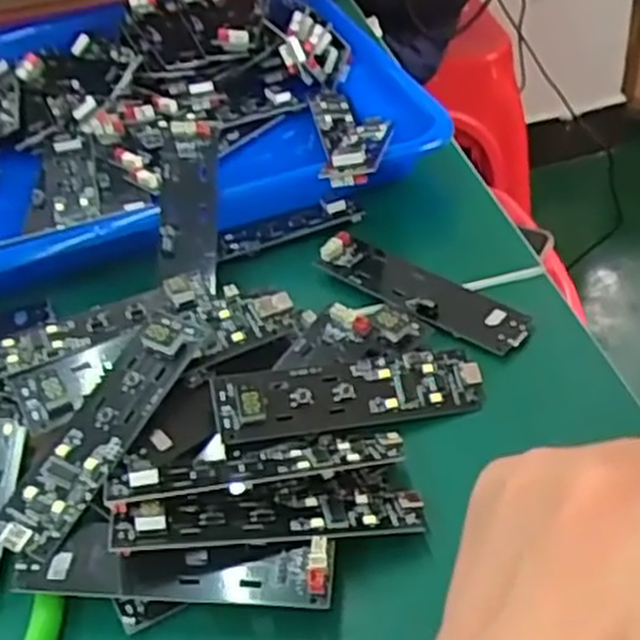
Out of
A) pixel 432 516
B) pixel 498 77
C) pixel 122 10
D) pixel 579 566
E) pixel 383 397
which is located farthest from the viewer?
pixel 498 77

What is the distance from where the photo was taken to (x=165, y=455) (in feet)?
0.908

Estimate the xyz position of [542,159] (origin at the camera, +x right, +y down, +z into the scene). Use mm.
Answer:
(449, -323, 1721)

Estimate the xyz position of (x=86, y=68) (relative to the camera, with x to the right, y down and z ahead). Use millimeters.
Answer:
(-126, -135, 460)

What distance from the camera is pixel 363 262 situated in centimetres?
35.6

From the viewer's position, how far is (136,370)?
11.32 inches

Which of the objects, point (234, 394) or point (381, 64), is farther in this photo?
point (381, 64)

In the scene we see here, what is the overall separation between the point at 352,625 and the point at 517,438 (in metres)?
0.090

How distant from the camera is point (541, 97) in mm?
1646

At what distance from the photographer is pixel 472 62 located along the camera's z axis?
39.89 inches

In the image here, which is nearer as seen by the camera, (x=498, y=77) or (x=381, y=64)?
(x=381, y=64)

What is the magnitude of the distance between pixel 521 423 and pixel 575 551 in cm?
16.3

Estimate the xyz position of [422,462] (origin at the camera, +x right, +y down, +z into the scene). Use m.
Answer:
(0.034, 0.047, 0.283)

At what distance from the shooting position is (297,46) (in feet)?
1.498

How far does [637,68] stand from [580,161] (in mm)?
231

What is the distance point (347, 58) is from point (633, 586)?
0.384m

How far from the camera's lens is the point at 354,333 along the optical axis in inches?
12.13

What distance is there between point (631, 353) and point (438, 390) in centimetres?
115.5

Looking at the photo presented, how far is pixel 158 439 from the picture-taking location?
0.932 ft

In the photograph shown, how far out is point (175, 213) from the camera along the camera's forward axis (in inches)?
14.01

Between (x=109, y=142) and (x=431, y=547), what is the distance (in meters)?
0.290

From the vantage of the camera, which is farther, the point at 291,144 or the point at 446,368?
the point at 291,144

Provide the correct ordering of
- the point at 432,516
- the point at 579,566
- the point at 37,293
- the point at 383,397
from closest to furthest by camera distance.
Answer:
the point at 579,566, the point at 432,516, the point at 383,397, the point at 37,293
